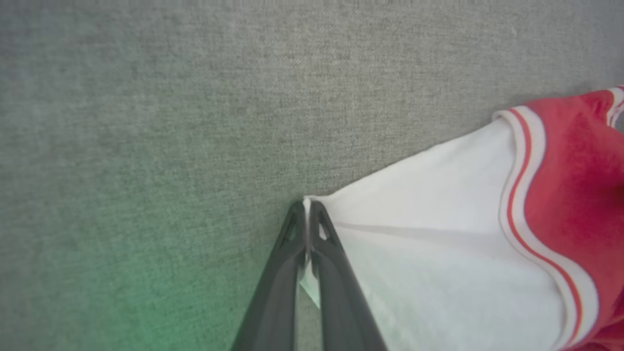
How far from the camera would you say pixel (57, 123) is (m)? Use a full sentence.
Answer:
Pixel (57, 123) has a depth from the camera of 0.069 m.
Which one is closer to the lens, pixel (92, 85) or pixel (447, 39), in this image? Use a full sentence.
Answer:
Of pixel (92, 85) and pixel (447, 39), the camera is closer to pixel (92, 85).
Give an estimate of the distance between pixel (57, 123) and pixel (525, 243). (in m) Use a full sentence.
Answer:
The actual distance between pixel (57, 123) and pixel (525, 243) is close to 0.196 m.
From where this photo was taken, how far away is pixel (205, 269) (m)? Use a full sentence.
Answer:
Seen from the camera, pixel (205, 269) lies at a depth of 0.084 m.
